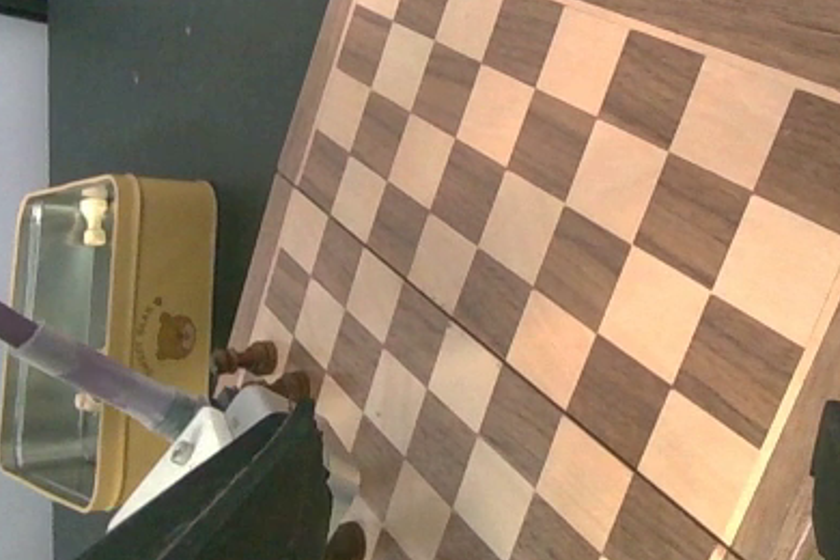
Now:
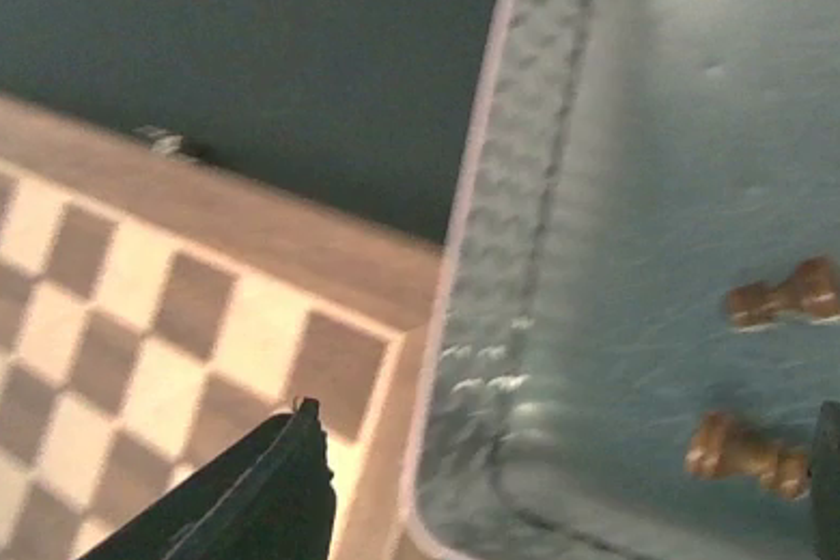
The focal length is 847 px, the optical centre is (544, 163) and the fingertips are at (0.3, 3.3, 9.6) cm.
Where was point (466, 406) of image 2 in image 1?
out of view
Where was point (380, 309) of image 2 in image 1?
out of view
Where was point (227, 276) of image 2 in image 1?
[689, 57]
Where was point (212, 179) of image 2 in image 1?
out of view
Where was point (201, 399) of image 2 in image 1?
[660, 183]
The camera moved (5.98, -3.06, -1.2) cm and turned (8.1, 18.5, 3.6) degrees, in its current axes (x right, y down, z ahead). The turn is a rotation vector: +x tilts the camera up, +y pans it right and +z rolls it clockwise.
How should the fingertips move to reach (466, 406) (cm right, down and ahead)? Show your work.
Match in image 1: out of view, so can't triangulate
Estimated depth ≈ 21.4 cm
Right of the camera = (x − centre x) × depth / focal length = (466 − 544) × 21.4 / 847 = -2.0 cm
Down from the camera = (y − centre y) × depth / focal length = (406 − 163) × 21.4 / 847 = 6.1 cm
From the fingertips = (right, down, depth) − fingertips = (-2.0, 6.1, 21.4) − (0.3, 3.3, 9.6) = (-2.3, 2.8, 11.8) cm
Between the fingers? no
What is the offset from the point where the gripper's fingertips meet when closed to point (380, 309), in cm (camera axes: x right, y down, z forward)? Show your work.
Match in image 1: out of view, so can't triangulate
Estimated depth ≈ 23.6 cm
Right of the camera = (x − centre x) × depth / focal length = (380 − 544) × 23.6 / 847 = -4.6 cm
Down from the camera = (y − centre y) × depth / focal length = (309 − 163) × 23.6 / 847 = 4.1 cm
From the fingertips = (right, down, depth) − fingertips = (-4.6, 4.1, 23.6) − (0.3, 3.3, 9.6) = (-4.9, 0.8, 14.0) cm
Between the fingers? no
